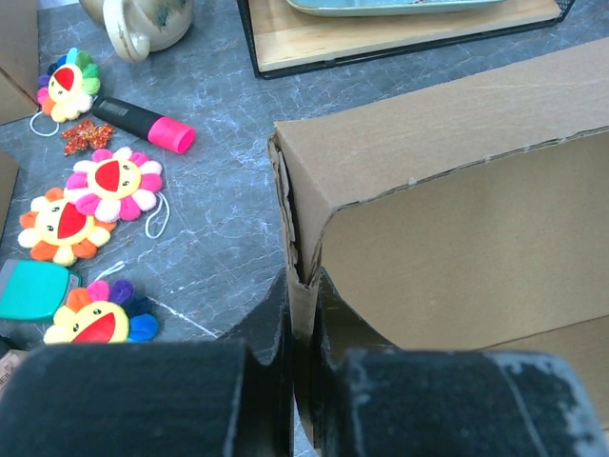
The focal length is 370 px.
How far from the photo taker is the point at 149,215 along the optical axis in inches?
11.40

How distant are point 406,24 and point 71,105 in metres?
0.32

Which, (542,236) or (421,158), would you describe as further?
(542,236)

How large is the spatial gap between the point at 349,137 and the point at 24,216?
0.951 feet

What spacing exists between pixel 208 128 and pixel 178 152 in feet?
0.13

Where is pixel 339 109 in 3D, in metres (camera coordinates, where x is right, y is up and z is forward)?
(0.026, 0.106, 0.331)

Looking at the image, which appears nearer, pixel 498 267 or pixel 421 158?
pixel 421 158

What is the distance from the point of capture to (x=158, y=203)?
0.30 metres

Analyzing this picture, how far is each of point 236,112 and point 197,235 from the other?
12.3 centimetres

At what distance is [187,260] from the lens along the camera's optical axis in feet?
0.93

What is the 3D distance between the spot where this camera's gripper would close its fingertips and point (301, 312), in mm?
51

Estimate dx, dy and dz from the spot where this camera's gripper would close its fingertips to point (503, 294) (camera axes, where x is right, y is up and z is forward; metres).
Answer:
(0.097, -0.013, 0.033)

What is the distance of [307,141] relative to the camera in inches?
3.99

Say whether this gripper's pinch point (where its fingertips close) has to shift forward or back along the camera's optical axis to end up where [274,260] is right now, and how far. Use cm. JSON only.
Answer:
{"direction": "forward", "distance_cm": 12.8}

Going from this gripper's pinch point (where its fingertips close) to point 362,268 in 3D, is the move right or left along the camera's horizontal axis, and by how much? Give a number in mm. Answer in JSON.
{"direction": "right", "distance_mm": 25}

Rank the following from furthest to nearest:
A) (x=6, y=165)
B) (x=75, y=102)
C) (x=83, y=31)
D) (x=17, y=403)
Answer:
(x=83, y=31)
(x=75, y=102)
(x=6, y=165)
(x=17, y=403)

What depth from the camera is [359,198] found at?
0.08m

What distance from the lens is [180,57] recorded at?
14.77 inches

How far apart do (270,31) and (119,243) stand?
241 millimetres

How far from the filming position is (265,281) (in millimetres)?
271

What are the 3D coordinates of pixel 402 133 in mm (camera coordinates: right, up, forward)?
(24, 25, 98)

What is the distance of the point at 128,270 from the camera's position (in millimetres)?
282

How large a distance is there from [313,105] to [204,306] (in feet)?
0.65

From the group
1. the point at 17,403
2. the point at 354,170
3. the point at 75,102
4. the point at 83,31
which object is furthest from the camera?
the point at 83,31

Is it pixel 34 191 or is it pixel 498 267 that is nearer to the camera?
pixel 498 267

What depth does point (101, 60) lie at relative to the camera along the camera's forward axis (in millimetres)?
383

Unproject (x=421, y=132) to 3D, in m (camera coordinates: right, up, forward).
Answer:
(0.029, 0.025, 0.096)
